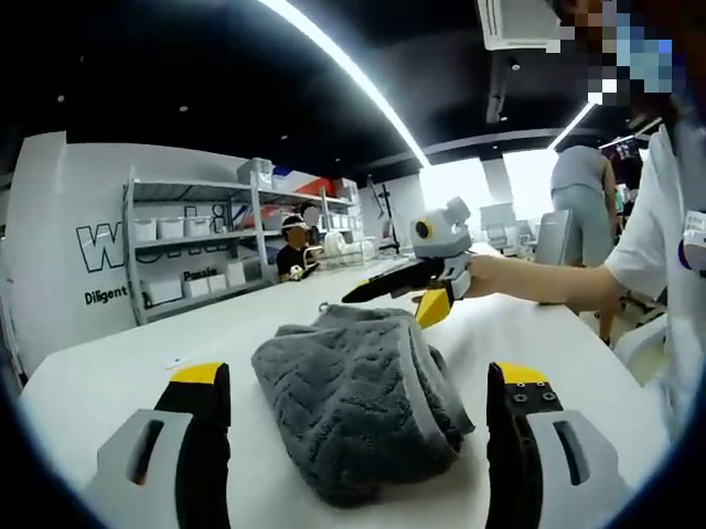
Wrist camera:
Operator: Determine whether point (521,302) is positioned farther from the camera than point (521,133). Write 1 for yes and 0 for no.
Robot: 0
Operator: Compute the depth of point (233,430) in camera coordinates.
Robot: ~14.6 centimeters
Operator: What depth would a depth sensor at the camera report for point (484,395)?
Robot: ~15.2 centimeters
